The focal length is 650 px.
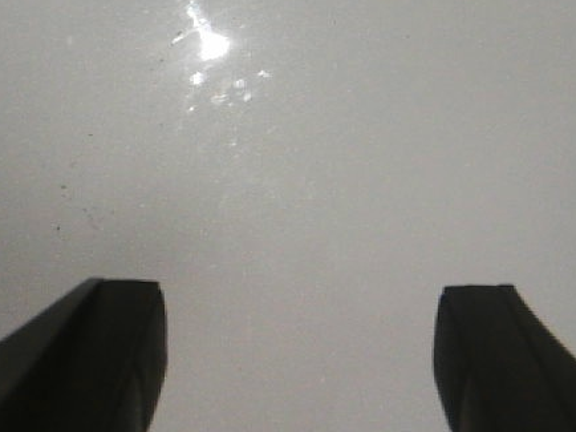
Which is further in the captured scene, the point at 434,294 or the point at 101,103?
the point at 101,103

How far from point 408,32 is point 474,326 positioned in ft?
0.89

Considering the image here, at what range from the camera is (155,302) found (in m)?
0.11

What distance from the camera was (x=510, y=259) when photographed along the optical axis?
1.022ft

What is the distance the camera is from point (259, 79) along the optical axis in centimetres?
33.7

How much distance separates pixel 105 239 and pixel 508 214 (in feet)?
0.64

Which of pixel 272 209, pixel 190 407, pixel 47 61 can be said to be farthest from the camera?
pixel 47 61

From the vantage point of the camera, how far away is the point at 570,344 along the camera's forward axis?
0.991 feet

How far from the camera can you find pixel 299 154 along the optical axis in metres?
0.33

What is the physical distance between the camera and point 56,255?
317 millimetres

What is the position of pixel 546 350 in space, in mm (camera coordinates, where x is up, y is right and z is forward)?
(-19, 37, 94)

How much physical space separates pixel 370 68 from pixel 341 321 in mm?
131

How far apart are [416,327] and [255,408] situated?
0.268ft

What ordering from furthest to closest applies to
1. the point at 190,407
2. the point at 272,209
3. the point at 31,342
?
1. the point at 272,209
2. the point at 190,407
3. the point at 31,342

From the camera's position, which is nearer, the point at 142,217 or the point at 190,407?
the point at 190,407

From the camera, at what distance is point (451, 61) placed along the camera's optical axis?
337mm

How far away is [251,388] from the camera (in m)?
0.30

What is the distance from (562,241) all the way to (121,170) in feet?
0.72

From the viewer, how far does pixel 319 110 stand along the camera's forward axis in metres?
0.33

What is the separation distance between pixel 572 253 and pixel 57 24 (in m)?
0.29

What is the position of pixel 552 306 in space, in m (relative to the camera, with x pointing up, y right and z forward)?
(-0.042, 0.124, 0.306)

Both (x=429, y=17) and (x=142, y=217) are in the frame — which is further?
(x=429, y=17)

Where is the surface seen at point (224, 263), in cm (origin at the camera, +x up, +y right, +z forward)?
(-2.3, -3.0, 31.4)
